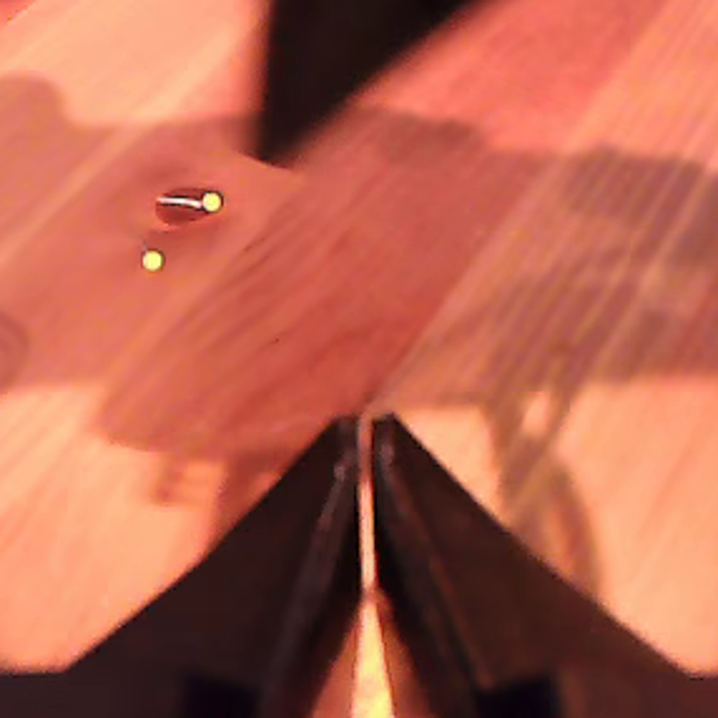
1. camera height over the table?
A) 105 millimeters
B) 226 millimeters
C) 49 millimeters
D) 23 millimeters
B
